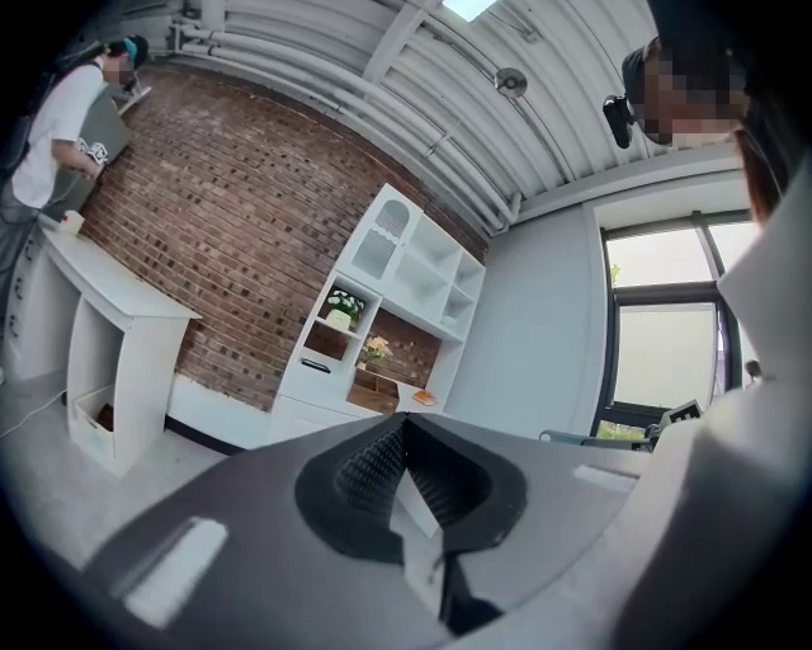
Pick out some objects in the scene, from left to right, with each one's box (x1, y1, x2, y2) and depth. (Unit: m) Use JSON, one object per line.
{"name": "white drawer box", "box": [269, 396, 360, 443], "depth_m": 0.492}
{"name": "white cabinet", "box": [270, 185, 485, 441], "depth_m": 1.262}
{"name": "white flower pot", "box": [325, 310, 351, 330], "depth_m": 0.952}
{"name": "orange object", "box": [412, 390, 438, 406], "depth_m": 1.297}

